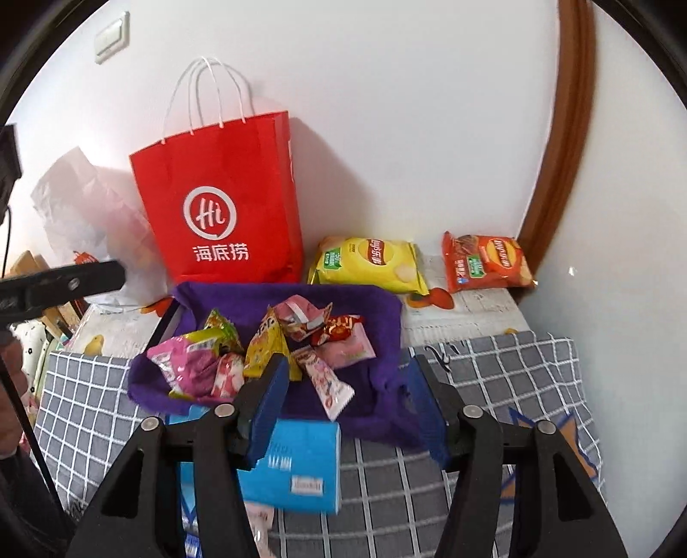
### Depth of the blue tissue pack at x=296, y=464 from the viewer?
The depth is 7.3 inches.

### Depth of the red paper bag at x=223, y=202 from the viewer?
The depth is 12.2 inches.

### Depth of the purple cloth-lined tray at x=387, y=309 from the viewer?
The depth is 14.4 inches.

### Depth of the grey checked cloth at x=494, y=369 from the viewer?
The depth is 12.3 inches.

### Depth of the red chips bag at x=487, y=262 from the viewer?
The depth is 17.1 inches.

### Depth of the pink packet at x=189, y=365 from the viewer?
The depth is 9.6 inches.

